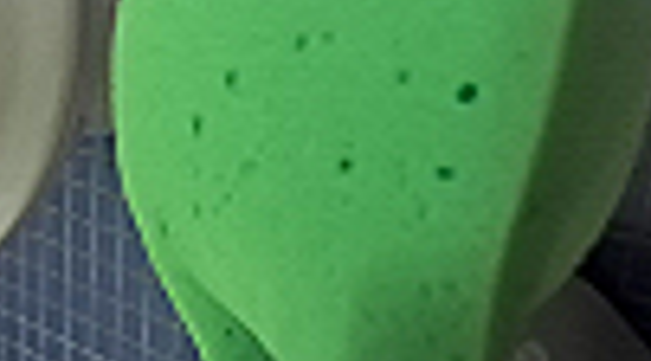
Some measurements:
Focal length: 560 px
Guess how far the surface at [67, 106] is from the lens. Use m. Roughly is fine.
0.27 metres.
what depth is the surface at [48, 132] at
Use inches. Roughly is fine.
11 inches.
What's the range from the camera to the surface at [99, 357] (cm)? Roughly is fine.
83 centimetres.
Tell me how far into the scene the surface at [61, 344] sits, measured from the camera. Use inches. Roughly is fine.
34 inches.
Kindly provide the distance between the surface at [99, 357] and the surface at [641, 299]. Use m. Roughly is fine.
0.70 metres.
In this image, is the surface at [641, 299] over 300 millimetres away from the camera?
Yes.
